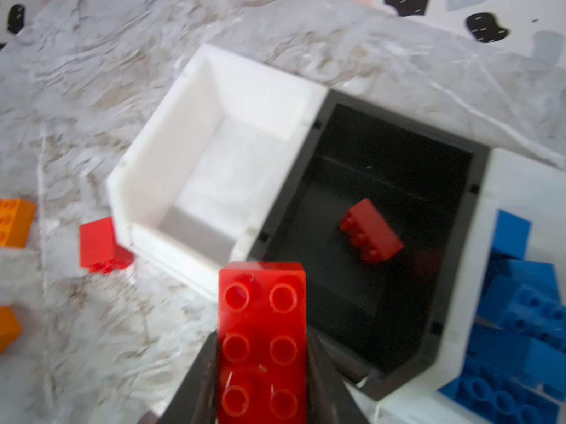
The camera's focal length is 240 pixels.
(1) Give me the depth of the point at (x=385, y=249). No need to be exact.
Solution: About 0.20 meters
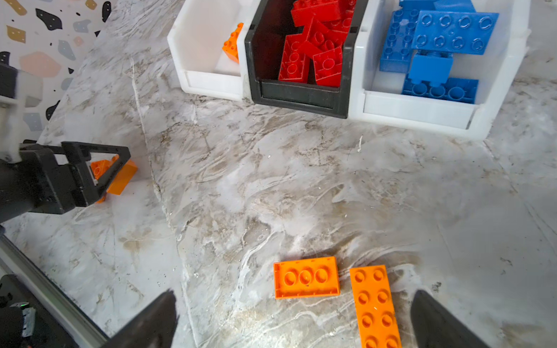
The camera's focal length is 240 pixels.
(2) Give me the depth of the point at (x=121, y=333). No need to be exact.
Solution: About 0.08 meters
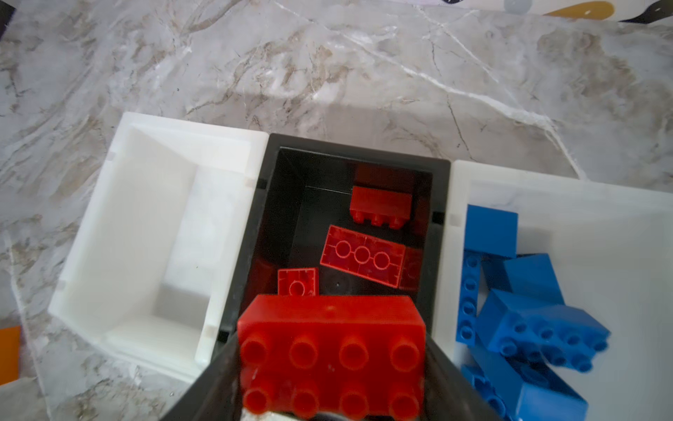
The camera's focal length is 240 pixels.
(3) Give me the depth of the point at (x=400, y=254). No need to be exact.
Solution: About 0.19 meters
